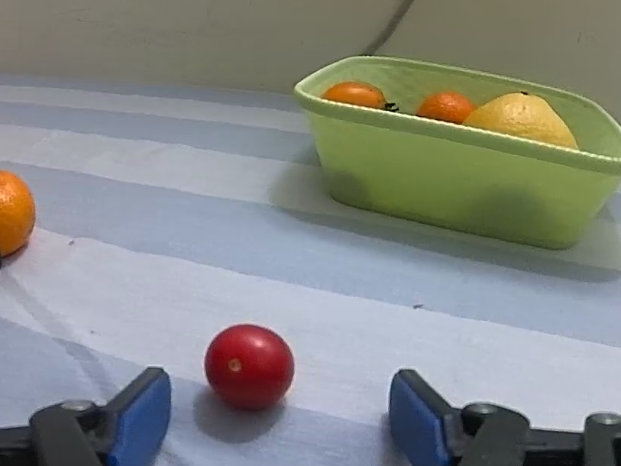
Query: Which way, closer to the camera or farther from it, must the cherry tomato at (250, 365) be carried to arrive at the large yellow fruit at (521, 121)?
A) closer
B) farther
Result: B
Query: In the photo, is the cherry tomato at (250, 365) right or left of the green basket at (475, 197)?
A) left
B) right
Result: A
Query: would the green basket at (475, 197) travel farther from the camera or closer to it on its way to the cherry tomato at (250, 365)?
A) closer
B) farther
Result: A
